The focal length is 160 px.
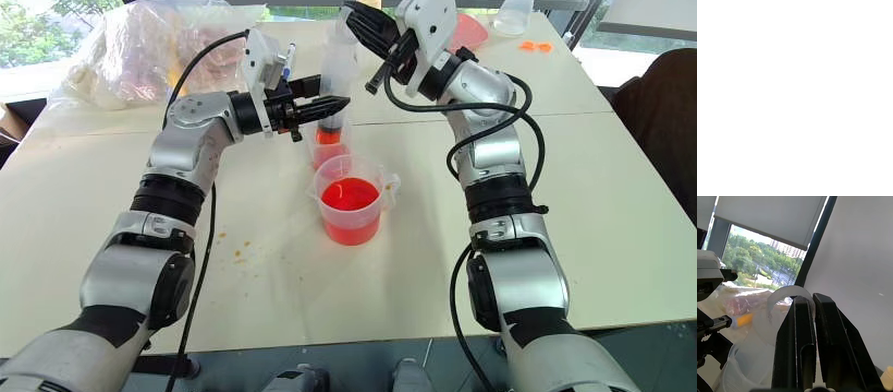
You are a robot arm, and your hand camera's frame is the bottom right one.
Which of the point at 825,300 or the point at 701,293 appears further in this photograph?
the point at 701,293

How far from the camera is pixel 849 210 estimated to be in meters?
0.757

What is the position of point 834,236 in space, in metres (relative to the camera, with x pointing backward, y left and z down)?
(-0.790, -0.195, -0.281)

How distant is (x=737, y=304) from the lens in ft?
1.784

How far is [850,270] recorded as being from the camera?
0.721 m

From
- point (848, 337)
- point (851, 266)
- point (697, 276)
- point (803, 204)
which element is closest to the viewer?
point (848, 337)

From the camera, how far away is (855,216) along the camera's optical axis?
73.3 cm

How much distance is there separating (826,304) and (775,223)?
3.647 feet

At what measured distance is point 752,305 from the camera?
56.7 centimetres

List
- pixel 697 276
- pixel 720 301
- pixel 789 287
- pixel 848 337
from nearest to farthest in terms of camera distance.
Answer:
pixel 848 337 → pixel 789 287 → pixel 697 276 → pixel 720 301

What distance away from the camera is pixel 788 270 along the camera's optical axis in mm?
1173

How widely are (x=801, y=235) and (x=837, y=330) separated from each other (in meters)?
0.944

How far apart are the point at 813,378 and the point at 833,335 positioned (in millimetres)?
20

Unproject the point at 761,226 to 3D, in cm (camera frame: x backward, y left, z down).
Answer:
(-115.7, 24.1, -49.0)

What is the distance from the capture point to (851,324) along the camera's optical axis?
71 mm

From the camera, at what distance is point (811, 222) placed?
903mm

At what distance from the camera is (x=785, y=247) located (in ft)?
3.718

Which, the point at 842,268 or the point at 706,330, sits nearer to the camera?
the point at 706,330

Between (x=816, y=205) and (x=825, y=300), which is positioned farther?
(x=816, y=205)

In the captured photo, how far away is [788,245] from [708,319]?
38.66 inches

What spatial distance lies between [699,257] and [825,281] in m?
0.704

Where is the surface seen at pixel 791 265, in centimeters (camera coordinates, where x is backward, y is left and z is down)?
(-115.7, 2.5, -20.4)

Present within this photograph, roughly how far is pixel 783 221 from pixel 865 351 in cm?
108.4
